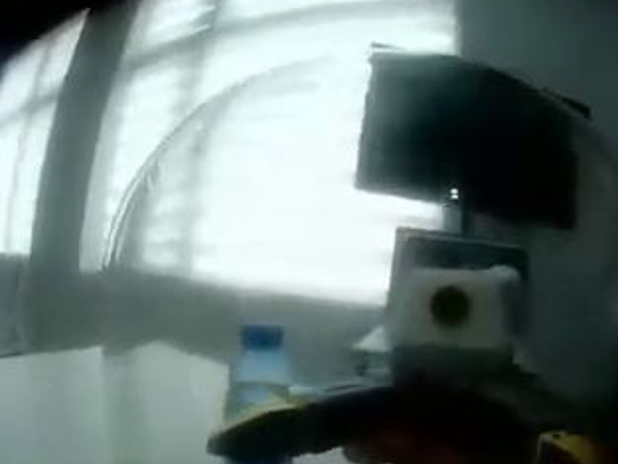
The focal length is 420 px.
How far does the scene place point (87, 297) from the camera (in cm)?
198.7

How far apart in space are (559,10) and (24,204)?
320.6 centimetres

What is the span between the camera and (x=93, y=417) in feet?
1.877

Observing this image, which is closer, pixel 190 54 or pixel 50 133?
pixel 190 54

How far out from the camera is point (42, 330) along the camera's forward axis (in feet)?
6.976

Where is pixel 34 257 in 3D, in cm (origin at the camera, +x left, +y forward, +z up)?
(179.6, 229.0, -7.0)

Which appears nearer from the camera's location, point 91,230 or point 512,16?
point 512,16

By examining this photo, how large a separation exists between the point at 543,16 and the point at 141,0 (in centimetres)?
232.8

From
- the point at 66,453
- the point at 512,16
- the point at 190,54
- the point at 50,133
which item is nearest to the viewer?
the point at 66,453

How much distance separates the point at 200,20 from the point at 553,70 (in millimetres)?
1677

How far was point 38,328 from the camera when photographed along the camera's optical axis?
2146 millimetres

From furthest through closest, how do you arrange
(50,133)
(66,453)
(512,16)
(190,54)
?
1. (50,133)
2. (190,54)
3. (512,16)
4. (66,453)

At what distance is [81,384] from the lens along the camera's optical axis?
728 mm

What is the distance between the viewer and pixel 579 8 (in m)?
1.132

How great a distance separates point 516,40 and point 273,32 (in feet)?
3.277

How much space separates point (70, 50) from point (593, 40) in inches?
128.11

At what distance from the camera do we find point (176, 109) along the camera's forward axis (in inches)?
74.33

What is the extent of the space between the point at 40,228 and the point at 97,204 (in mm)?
660

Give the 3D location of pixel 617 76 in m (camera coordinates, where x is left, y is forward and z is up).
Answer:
(-0.970, 1.041, 0.581)

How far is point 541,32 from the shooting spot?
1183 millimetres

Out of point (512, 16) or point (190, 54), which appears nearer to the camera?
point (512, 16)

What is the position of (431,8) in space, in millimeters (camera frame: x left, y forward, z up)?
(-420, 1389, 875)

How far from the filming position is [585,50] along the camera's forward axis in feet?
3.621
